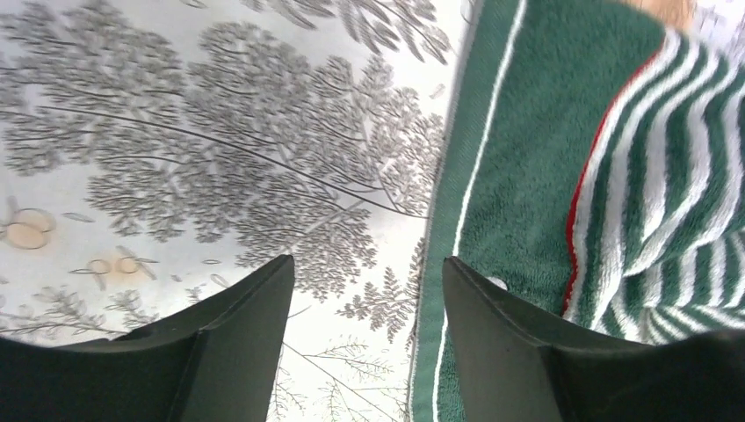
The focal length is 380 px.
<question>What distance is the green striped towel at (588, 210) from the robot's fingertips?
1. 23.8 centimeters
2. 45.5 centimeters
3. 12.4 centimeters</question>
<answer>3</answer>
